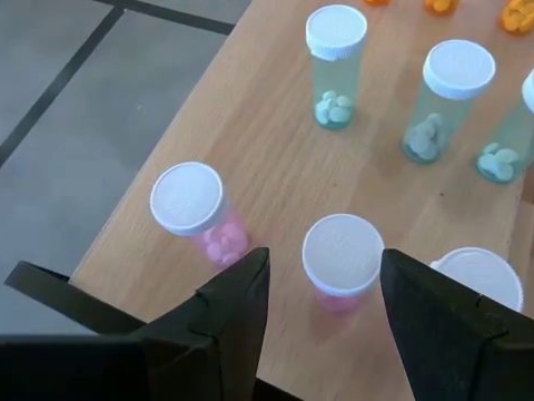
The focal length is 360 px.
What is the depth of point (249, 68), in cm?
22.8
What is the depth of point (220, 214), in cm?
12.9
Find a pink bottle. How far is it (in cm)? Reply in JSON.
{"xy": [191, 209], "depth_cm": 12.6}
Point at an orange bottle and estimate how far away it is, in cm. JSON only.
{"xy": [521, 22], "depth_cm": 22.0}
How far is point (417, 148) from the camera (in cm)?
18.8
